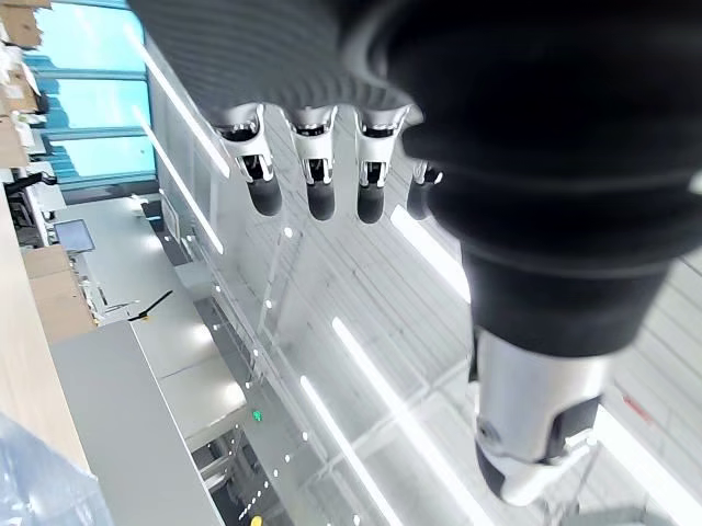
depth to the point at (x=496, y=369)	67 millimeters
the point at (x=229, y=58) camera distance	67 millimeters
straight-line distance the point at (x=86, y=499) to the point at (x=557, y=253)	481 millimeters
